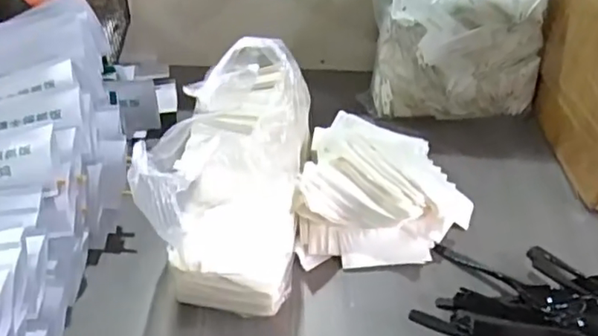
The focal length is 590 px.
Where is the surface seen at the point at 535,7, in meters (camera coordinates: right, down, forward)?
(0.305, -0.208, 0.758)

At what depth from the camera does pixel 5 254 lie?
471 millimetres

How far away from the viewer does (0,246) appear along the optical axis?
487 mm

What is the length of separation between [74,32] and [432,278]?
45.8 cm

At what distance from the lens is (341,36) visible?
2.846ft

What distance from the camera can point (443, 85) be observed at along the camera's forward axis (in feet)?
2.680

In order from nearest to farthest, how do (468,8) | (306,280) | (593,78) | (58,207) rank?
(58,207) < (306,280) < (593,78) < (468,8)

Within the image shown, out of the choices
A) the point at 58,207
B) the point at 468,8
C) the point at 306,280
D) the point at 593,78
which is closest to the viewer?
the point at 58,207

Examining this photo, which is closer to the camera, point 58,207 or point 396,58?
point 58,207

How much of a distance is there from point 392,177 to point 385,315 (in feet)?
0.484

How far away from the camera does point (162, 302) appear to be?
0.574 meters

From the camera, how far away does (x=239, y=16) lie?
865mm

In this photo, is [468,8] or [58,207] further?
[468,8]

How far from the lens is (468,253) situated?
2.114 feet

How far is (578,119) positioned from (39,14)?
63.4 centimetres

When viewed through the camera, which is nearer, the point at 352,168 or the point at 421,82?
the point at 352,168

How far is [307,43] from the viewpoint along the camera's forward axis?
2.914ft

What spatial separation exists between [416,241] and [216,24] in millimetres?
448

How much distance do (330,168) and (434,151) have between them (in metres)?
0.197

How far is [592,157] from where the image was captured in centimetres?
68.8

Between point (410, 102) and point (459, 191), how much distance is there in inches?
6.76

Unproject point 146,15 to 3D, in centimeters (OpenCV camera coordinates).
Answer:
(-21.7, -21.8, 84.1)

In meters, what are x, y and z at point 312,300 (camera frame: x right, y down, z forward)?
(0.014, 0.133, 0.587)
